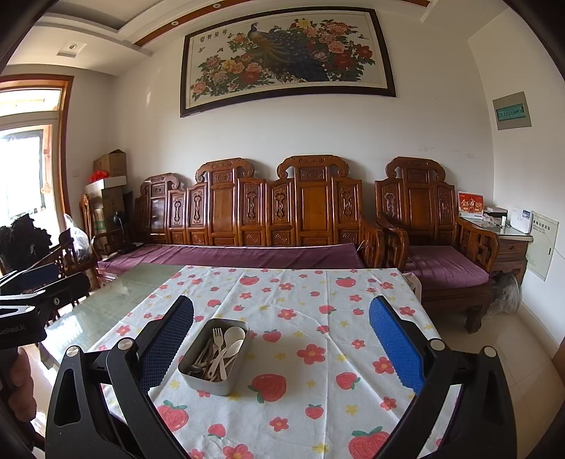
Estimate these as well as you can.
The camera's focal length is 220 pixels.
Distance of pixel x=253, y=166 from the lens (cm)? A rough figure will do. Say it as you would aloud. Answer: One hundred sixty-two centimetres
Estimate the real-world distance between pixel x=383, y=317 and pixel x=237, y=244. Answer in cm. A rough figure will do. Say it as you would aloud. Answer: One hundred sixty-two centimetres
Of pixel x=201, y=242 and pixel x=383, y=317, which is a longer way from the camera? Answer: Pixel x=201, y=242
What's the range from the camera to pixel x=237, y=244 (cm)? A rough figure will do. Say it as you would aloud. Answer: One hundred sixty-seven centimetres
